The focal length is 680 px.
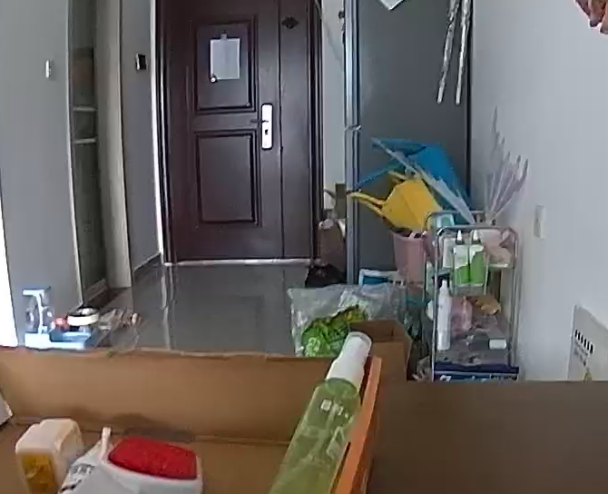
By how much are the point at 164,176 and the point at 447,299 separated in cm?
327.1

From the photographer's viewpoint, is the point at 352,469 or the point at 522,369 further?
the point at 522,369

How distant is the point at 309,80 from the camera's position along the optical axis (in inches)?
183.66

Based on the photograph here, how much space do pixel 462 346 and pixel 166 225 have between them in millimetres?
3296

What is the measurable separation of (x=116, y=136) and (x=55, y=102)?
816mm

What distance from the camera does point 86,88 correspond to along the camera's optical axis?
379.3 centimetres

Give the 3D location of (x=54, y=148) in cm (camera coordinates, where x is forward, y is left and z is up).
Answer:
(324.3, 125.3, 52.7)

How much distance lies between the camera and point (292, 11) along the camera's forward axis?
15.029 feet

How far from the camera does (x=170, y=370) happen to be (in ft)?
1.553

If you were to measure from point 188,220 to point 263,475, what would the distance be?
454.9cm

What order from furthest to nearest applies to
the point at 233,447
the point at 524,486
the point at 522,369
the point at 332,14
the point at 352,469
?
the point at 332,14 > the point at 522,369 > the point at 233,447 > the point at 524,486 > the point at 352,469

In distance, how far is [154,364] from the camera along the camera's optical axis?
47.5 cm

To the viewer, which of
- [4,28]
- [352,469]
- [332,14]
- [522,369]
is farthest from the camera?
[332,14]

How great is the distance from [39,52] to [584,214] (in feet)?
8.597

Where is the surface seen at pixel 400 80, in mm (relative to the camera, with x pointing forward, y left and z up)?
(2944, -419, 752)

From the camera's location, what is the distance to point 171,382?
0.474m

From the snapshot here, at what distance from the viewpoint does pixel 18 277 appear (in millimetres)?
2819

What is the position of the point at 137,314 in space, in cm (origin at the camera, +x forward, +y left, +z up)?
(364.0, 91.9, -35.5)

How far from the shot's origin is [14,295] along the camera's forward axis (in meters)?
2.778

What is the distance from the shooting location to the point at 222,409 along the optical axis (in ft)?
1.542

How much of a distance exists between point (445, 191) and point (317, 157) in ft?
8.229

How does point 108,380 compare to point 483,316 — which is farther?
point 483,316

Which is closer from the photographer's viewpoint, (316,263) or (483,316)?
(483,316)
